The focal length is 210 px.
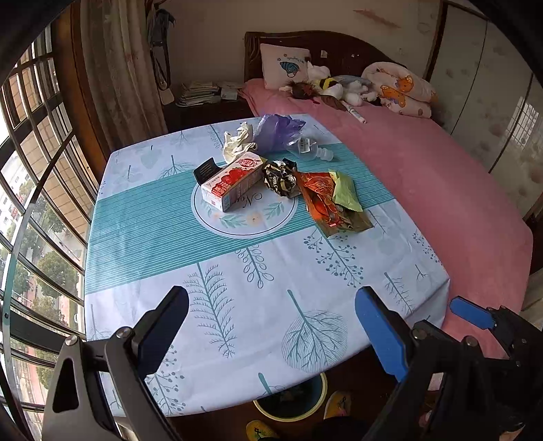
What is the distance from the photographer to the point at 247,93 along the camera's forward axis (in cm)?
120.0

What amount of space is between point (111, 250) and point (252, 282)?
0.864 ft

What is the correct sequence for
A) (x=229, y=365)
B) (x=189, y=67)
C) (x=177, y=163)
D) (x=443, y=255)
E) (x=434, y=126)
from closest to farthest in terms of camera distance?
1. (x=229, y=365)
2. (x=177, y=163)
3. (x=443, y=255)
4. (x=189, y=67)
5. (x=434, y=126)

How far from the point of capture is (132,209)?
0.36 meters

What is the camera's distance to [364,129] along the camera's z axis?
0.96 meters

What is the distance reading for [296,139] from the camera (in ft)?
1.45

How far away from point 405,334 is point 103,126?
111.7 centimetres

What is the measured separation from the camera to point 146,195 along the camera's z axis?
38.3cm

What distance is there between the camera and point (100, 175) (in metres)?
0.74

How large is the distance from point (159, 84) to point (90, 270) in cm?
110.1

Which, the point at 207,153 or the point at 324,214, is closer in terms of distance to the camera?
the point at 324,214

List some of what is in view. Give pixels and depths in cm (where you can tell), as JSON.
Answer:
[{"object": "pink sheet", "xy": [425, 169], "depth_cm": 81.6}, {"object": "clear plastic bottle", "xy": [310, 149]}, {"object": "purple plastic bag", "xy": [277, 130], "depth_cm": 43.4}, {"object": "table", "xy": [256, 307], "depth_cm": 27.0}, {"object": "orange snack wrapper", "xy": [325, 201], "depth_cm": 35.6}, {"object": "green wrapper", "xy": [345, 191], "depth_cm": 38.2}]

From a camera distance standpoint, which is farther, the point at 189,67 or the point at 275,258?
the point at 189,67

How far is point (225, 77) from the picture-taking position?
1.29 metres

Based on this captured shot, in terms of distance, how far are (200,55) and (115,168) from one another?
1196 mm

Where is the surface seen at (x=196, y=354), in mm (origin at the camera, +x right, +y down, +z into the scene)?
(-97, 172, 221)

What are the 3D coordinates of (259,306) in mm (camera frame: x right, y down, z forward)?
(-16, 117, 271)

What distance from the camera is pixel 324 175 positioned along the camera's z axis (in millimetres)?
435
